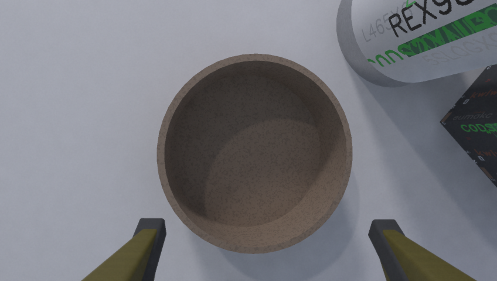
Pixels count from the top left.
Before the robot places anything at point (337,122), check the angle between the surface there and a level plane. ~90 deg
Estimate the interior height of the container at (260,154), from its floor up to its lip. ~2.5 cm
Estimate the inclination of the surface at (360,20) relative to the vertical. ~0 deg
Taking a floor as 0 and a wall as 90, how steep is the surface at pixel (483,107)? ~90 deg
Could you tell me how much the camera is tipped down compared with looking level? ~79 deg
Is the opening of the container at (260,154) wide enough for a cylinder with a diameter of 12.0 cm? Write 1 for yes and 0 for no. 0
